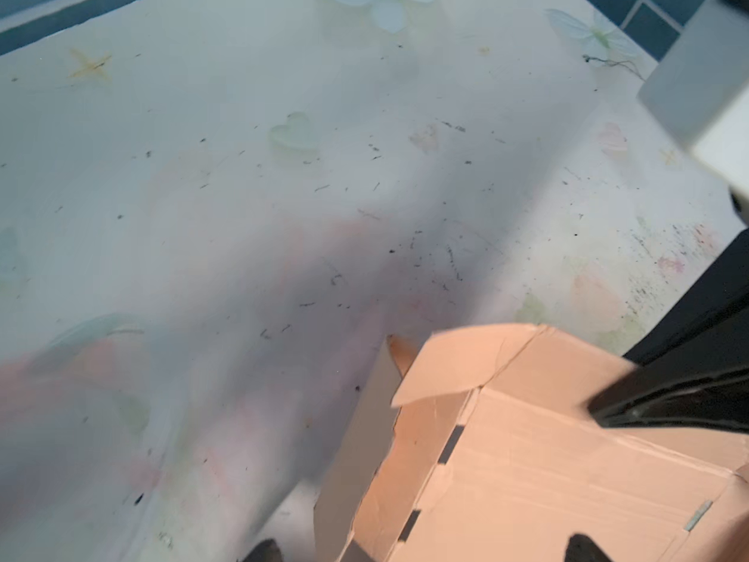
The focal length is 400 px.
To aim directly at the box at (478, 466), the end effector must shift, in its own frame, down.
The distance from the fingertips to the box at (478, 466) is 0.083 meters.
